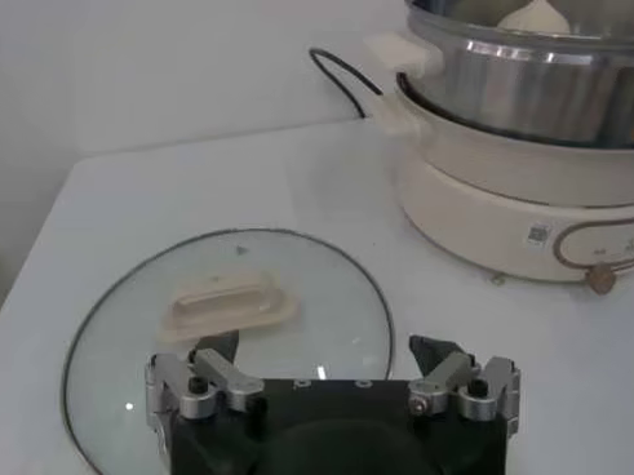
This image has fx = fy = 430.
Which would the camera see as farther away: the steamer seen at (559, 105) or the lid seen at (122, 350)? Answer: The farther one is the lid.
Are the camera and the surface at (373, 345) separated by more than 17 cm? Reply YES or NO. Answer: YES
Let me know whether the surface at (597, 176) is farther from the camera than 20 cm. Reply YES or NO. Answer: YES
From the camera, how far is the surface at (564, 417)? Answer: The depth is 30.9 cm.
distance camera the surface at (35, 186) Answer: It's about 63.2 cm away.
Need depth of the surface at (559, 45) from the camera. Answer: About 28.4 cm.
